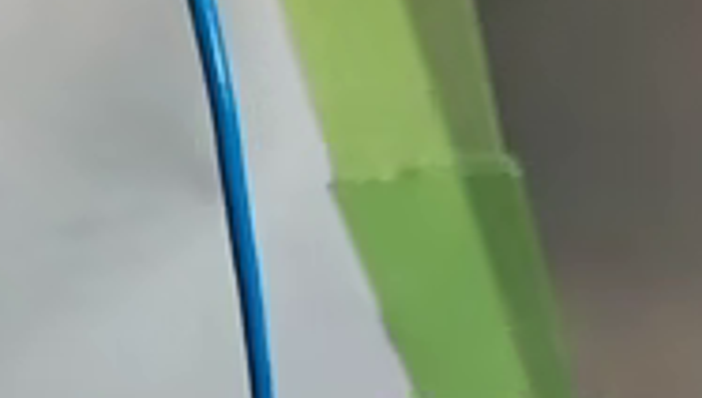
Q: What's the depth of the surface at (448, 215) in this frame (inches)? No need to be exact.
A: 11
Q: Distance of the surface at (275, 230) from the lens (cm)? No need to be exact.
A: 28
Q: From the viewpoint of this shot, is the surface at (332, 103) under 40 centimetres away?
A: Yes.
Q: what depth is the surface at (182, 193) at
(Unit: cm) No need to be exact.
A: 28
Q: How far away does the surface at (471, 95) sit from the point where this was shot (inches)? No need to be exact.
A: 10
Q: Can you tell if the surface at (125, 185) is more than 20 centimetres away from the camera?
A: Yes.
